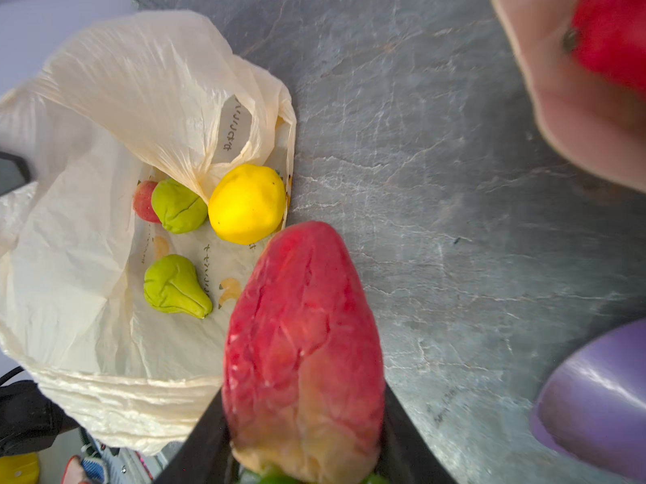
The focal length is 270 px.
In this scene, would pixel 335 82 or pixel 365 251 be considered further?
pixel 335 82

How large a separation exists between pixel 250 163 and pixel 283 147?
0.049 m

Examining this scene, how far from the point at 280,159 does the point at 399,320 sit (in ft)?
0.627

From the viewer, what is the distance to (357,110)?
0.821 feet

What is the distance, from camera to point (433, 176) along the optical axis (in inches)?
8.36

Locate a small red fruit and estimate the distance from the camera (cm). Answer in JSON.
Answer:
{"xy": [143, 200], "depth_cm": 36.2}

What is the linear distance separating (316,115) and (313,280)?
23.6cm

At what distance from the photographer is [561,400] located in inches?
6.25

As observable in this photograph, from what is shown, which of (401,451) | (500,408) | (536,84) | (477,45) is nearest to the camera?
(401,451)

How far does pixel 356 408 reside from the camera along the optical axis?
0.067 meters

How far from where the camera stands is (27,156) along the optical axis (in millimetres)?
148

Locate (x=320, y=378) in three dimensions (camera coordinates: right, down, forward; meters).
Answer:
(-0.001, 0.030, 0.066)

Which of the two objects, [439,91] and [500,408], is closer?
[500,408]

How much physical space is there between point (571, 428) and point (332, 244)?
0.171 metres

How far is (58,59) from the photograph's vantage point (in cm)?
14.4

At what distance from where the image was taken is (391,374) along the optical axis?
0.216 metres

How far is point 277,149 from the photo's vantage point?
0.295 meters

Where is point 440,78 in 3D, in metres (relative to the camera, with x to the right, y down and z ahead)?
(0.089, -0.119, 0.215)

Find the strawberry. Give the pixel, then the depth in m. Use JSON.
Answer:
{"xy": [305, 347], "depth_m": 0.068}

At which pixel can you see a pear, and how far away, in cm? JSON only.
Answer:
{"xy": [178, 204], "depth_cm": 31.4}

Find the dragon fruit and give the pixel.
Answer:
[632, 45]
